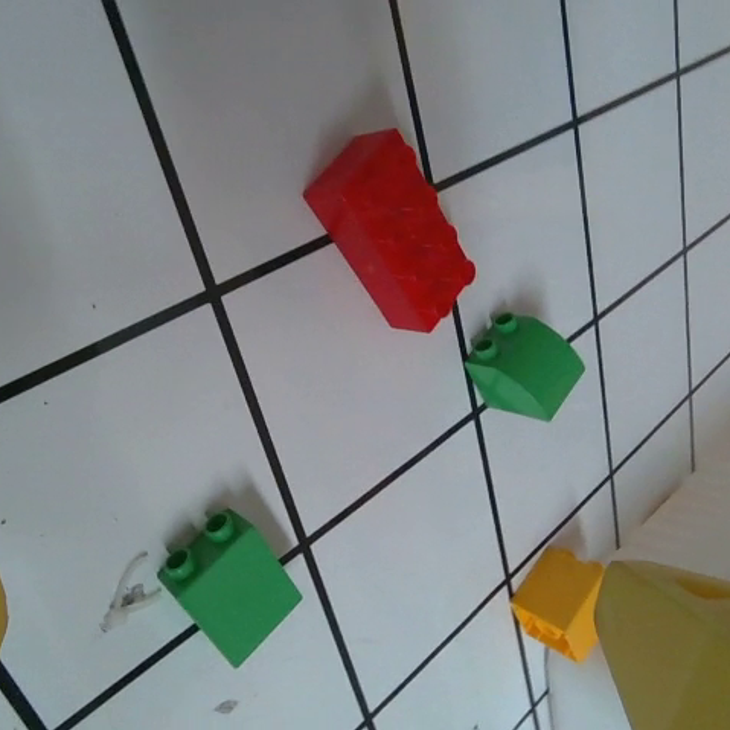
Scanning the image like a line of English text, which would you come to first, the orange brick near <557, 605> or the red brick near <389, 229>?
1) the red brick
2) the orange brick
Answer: 1)
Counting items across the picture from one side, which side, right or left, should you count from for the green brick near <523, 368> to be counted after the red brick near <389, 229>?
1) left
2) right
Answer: 1)
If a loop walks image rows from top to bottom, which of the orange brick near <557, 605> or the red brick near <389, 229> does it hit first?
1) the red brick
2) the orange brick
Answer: 1)
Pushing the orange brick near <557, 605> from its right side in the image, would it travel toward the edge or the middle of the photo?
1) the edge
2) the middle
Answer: 2)
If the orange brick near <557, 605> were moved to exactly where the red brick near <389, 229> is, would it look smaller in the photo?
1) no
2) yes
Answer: 1)
